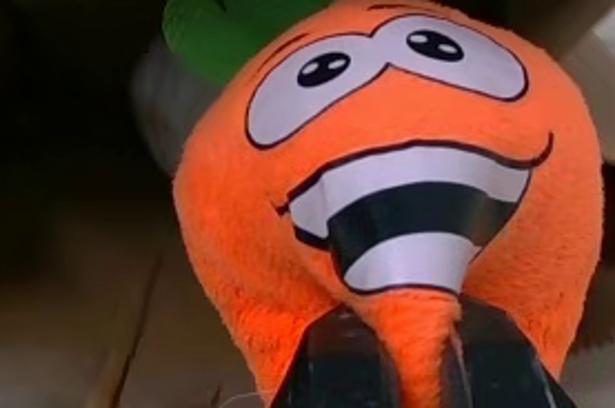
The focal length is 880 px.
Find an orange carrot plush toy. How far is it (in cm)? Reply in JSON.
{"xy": [394, 158], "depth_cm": 10.2}
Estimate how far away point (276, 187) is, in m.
0.109
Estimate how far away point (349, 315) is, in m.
0.090
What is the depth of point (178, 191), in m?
0.128
